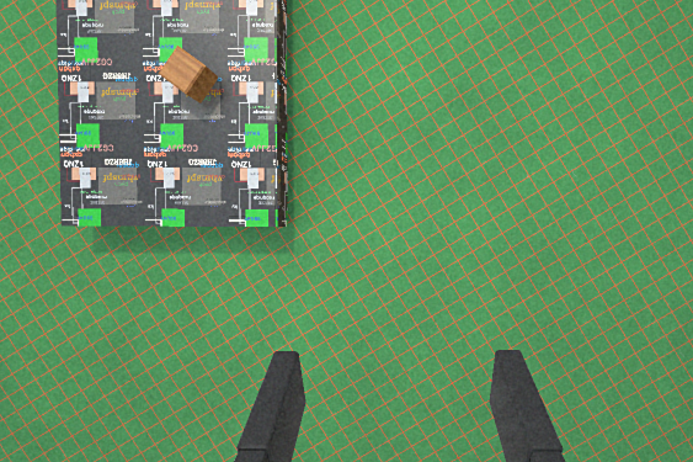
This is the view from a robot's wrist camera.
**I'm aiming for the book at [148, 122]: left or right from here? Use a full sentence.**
Aligning the TCP with the book at [148, 122] requires a shift to the left.

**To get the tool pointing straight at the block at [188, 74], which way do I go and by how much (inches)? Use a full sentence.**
The alignment correction needed for the block at [188, 74] in the gripper's own frame is 4.8 inches to the left and 3.6 inches up.

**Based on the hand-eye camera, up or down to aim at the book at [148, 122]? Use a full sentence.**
In the gripper's camera frame, the direction toward the book at [148, 122] is up.

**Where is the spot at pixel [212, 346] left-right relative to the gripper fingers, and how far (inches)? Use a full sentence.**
The lateral offset of the spot at pixel [212, 346] from the gripper fingertips is 5.1 inches to the left.

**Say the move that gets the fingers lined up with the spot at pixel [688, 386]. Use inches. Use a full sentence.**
The sideways and vertical offset from the gripper's axis to the spot at pixel [688, 386] is 8.4 inches to the right and 4.5 inches down.

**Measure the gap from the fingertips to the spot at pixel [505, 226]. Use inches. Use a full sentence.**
The straight-line distance between the gripper tips and the spot at pixel [505, 226] is 6.8 inches.

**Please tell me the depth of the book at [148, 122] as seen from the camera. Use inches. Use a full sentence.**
Judging by eye, the book at [148, 122] is 9.9 inches from the camera.

